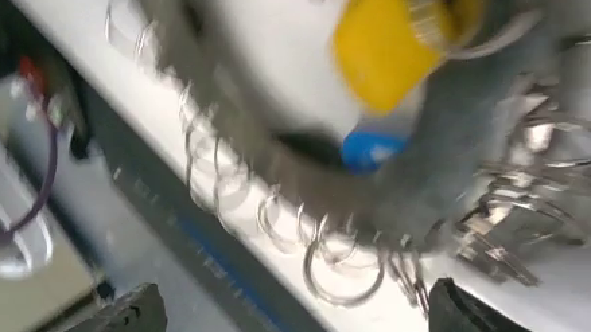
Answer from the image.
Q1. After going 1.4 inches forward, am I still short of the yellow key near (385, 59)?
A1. No

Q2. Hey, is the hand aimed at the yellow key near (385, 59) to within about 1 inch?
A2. No

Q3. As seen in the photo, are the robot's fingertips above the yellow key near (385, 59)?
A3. No

